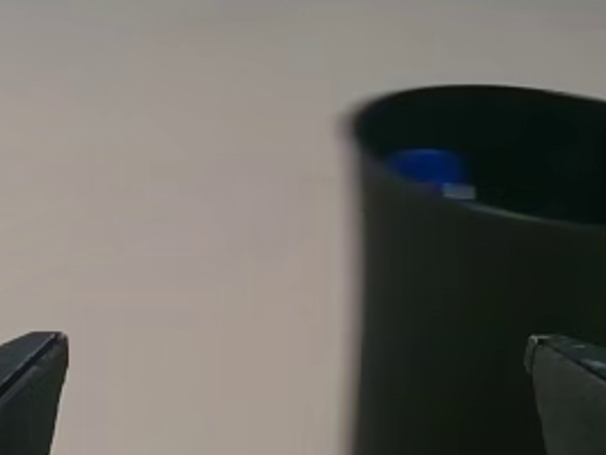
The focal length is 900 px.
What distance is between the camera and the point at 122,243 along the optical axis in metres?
0.397

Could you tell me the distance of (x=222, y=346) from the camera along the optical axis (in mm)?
328

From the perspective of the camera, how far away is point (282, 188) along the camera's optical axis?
47.2 cm

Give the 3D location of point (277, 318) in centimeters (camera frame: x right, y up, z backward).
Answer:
(-1.0, -3.6, -34.9)

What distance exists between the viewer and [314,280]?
0.383 meters

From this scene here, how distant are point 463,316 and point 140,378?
0.159 m

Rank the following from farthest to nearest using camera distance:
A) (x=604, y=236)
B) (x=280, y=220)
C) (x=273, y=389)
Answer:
1. (x=280, y=220)
2. (x=273, y=389)
3. (x=604, y=236)

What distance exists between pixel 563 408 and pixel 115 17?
750mm

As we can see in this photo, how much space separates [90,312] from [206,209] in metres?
0.112

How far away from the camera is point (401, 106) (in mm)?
226

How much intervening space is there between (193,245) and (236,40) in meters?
0.390

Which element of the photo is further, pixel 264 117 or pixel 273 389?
pixel 264 117

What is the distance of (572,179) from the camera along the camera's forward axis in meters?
0.232

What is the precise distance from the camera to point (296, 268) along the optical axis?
39.0cm

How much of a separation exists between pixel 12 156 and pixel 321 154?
0.172 m

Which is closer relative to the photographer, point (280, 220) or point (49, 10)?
point (280, 220)

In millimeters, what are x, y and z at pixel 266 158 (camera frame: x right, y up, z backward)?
(-21, 38, -510)

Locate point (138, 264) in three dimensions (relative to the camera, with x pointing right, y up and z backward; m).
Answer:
(-0.071, -0.016, -0.382)

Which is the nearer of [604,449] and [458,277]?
[604,449]

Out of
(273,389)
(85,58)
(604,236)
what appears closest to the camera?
(604,236)

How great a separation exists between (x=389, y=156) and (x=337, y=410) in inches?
4.35

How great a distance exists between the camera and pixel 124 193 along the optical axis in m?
0.449

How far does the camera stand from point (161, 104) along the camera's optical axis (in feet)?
1.919
